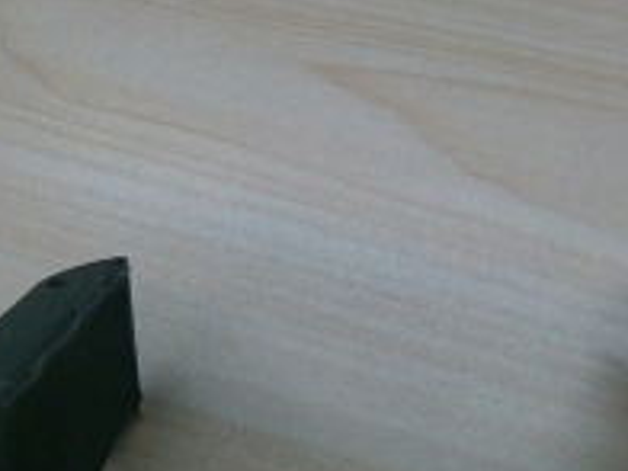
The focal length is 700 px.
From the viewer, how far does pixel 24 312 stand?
3.02 inches

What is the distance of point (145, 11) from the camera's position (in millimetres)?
150

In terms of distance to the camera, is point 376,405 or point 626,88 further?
point 626,88

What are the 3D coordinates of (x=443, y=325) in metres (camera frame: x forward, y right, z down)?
(0.112, 0.021, 0.014)

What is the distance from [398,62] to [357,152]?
24 mm

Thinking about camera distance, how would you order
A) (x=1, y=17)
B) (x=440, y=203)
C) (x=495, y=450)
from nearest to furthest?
(x=495, y=450) → (x=440, y=203) → (x=1, y=17)

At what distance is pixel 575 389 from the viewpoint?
10.5cm

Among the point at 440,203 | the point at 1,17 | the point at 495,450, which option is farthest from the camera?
the point at 1,17

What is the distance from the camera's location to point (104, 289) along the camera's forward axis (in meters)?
0.082

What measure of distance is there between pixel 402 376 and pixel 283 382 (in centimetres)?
1.8

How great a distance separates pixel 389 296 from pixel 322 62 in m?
0.053

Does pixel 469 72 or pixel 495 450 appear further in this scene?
pixel 469 72

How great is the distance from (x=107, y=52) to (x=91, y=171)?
0.029 meters

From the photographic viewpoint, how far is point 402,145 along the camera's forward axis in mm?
129

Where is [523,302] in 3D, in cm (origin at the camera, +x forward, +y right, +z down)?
(11.3, 3.4, 1.1)

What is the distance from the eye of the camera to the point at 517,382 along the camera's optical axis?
0.106 metres

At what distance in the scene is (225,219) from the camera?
0.404 feet

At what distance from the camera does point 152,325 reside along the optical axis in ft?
0.374

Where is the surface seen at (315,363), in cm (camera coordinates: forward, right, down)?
(10.9, 0.0, 2.0)

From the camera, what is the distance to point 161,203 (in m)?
0.125

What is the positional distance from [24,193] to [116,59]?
34 millimetres

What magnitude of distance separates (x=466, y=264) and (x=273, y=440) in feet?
0.141

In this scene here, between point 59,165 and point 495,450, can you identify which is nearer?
point 495,450
